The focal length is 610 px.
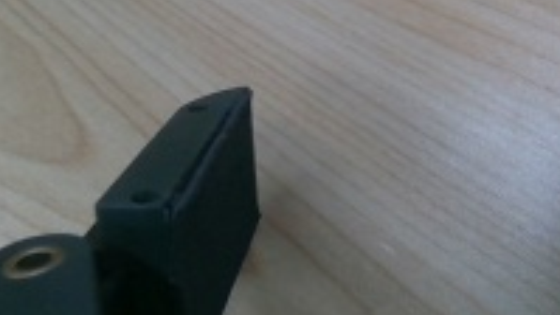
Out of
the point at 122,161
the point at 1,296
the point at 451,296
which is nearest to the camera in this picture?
the point at 1,296

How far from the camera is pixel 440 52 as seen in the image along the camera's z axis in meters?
0.119

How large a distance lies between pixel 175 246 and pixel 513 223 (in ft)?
0.204

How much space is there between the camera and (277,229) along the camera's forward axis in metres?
0.110

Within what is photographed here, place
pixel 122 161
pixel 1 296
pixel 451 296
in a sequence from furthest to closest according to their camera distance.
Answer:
pixel 122 161 → pixel 451 296 → pixel 1 296

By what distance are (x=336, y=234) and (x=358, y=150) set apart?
16 millimetres

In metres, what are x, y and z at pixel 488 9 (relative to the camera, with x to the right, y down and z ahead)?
(0.043, -0.031, 0.121)

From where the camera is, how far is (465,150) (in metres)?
0.109

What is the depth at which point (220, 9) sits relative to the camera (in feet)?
0.431

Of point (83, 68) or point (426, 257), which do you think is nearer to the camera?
point (426, 257)

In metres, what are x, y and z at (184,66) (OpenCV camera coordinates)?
(-0.019, -0.019, 0.127)

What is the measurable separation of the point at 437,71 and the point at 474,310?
4.6 centimetres

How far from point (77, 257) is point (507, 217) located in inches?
2.74

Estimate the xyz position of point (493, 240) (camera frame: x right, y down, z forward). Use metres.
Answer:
(0.037, 0.014, 0.102)

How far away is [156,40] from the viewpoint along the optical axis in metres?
0.130

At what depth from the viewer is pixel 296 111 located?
118 millimetres

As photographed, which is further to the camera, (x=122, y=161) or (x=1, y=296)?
(x=122, y=161)

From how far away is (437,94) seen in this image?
11.5cm

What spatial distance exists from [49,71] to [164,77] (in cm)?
2.4

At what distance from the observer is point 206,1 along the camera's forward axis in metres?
0.133

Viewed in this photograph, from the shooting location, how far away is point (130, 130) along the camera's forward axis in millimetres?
123
